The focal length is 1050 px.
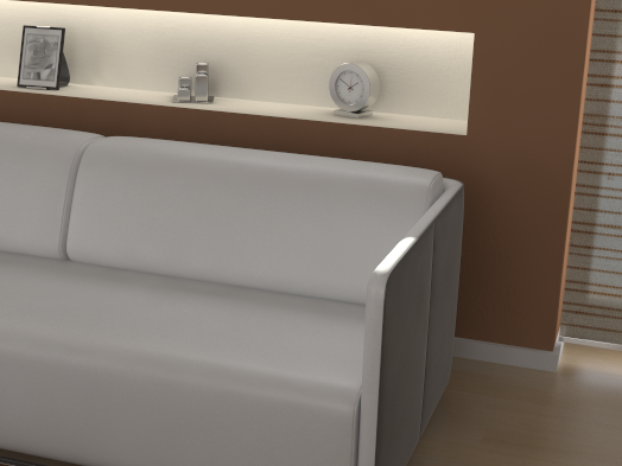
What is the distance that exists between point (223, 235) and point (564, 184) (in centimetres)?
106

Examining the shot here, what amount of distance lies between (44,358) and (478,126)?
58.9 inches

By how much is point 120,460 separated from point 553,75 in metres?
1.66

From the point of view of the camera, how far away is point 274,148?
11.4 feet

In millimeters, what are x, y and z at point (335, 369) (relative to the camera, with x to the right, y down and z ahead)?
(55, 309, 2385)

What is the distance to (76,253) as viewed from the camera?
121 inches

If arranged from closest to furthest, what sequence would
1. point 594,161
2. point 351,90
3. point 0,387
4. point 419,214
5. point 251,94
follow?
point 0,387 → point 419,214 → point 594,161 → point 351,90 → point 251,94

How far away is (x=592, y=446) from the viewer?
2869mm

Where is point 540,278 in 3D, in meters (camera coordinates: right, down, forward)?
(0.72, 0.14, 3.29)

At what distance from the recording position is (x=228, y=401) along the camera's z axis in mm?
2363

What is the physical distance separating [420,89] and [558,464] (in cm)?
135

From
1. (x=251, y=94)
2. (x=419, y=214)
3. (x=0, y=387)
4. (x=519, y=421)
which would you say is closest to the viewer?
(x=0, y=387)

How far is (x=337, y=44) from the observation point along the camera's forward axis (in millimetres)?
3565

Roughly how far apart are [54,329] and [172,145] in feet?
2.47

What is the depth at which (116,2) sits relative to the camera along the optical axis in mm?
3510

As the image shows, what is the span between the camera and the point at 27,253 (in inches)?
123

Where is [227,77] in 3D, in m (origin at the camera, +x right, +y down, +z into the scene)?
(-0.29, -0.55, 3.73)

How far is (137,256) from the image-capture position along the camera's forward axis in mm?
2998

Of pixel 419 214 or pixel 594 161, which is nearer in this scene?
pixel 419 214

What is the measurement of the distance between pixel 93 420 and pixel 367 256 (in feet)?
2.69

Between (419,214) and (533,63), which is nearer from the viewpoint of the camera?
(419,214)

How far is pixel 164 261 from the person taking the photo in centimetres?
297
